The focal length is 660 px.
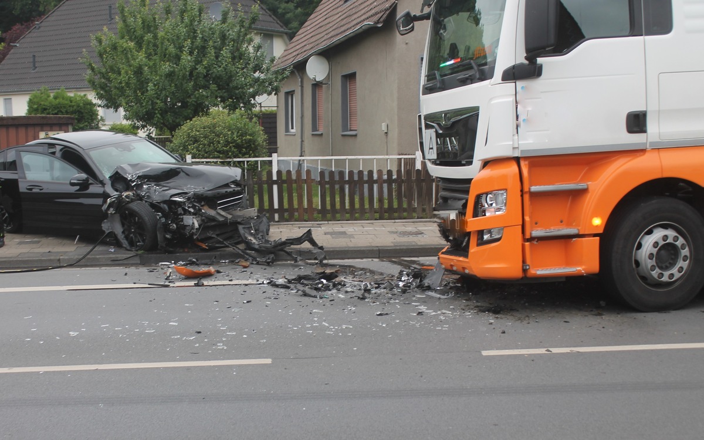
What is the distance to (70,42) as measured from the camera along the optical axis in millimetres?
38250

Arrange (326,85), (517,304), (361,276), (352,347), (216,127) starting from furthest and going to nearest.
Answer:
(326,85)
(216,127)
(361,276)
(517,304)
(352,347)

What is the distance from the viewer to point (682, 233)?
5914 mm

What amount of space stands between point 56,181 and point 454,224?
6.65 meters

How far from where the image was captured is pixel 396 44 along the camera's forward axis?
13.9 m

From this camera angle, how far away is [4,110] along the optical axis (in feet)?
125

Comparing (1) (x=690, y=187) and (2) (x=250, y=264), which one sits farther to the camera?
(2) (x=250, y=264)

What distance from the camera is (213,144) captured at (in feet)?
42.9

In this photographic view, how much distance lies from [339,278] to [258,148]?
21.5 feet

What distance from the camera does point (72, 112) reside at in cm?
2400

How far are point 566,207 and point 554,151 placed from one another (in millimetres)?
532

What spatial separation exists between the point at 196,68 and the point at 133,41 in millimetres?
3529

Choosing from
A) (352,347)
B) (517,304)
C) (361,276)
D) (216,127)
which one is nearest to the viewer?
(352,347)

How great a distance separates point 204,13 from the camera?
17.5 metres

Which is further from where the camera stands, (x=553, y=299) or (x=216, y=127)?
(x=216, y=127)

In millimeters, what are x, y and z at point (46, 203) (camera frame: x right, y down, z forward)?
(-4664, -255, 10031)

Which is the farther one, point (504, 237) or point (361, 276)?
point (361, 276)

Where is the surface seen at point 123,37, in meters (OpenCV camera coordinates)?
(-6.56, -5.23, 18.84)

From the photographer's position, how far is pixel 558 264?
19.3 ft

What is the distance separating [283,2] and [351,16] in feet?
103

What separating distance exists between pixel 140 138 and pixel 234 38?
6.94m

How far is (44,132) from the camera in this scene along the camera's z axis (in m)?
14.0

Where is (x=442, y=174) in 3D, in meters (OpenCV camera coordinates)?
(0.92, -0.46, 6.67)
